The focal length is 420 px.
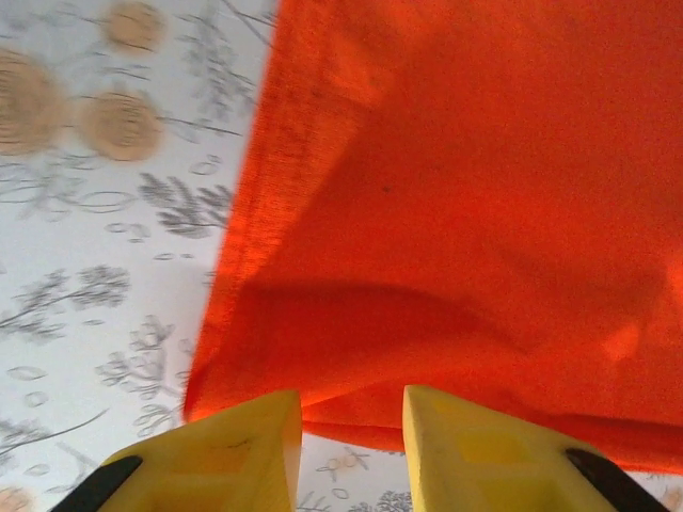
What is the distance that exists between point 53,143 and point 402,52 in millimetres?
151

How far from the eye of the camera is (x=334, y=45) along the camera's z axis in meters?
0.181

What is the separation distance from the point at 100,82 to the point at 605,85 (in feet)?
0.794

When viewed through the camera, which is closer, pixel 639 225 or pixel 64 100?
pixel 64 100

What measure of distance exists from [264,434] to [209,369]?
0.399 ft

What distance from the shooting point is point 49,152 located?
159 mm

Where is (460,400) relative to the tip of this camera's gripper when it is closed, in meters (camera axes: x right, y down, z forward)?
(0.021, -0.006, -0.011)

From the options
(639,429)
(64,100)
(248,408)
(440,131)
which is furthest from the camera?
(639,429)

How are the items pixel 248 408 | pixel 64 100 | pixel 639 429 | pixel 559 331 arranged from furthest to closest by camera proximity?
pixel 639 429, pixel 559 331, pixel 64 100, pixel 248 408

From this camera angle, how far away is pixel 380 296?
0.199 meters

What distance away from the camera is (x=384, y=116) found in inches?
7.49

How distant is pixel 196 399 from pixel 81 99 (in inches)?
5.16

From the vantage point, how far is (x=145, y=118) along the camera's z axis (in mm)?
167

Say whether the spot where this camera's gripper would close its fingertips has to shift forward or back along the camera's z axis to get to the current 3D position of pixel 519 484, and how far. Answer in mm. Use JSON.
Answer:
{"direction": "back", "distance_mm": 35}

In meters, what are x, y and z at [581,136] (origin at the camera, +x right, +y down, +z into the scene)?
(0.124, -0.064, 0.217)

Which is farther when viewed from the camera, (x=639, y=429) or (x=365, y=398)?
(x=639, y=429)

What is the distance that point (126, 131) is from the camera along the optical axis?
0.542ft

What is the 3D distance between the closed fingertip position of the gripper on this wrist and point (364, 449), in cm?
12.8

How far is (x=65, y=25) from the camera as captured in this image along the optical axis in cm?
15.6

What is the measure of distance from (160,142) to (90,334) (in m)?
0.084

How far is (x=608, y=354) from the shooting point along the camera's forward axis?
0.777 feet

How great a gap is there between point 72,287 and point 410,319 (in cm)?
14.7

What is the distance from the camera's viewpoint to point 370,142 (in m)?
0.190

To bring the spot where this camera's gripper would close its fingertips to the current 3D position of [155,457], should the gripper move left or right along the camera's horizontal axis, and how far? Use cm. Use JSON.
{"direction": "left", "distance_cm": 3.1}

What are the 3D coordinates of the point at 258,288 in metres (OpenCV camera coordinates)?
(-0.038, 0.014, 0.185)

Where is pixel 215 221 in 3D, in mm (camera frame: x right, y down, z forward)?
(-56, -15, 178)

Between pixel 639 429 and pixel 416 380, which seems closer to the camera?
pixel 416 380
